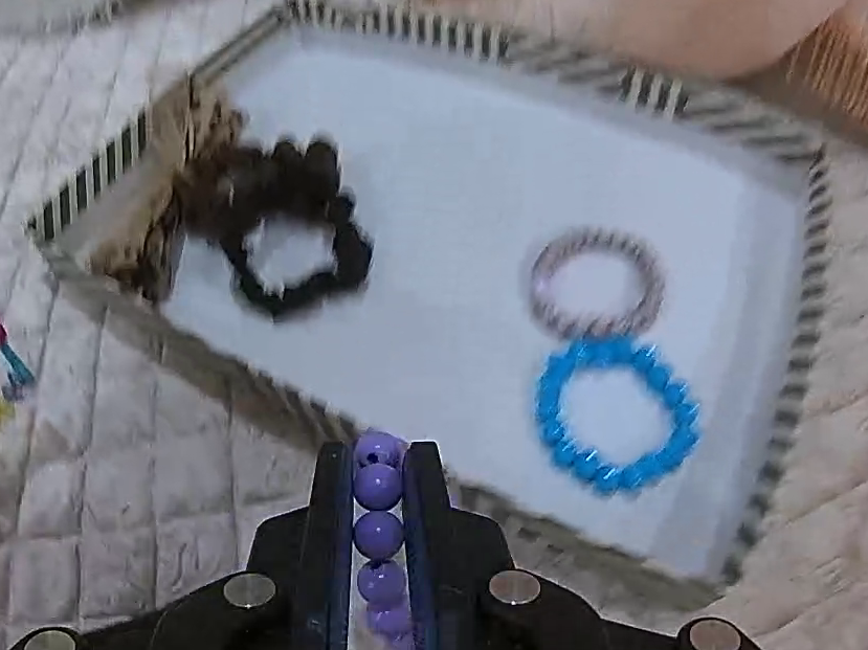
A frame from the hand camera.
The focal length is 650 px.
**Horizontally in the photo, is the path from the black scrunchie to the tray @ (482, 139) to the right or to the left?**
right

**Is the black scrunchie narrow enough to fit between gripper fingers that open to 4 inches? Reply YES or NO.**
YES

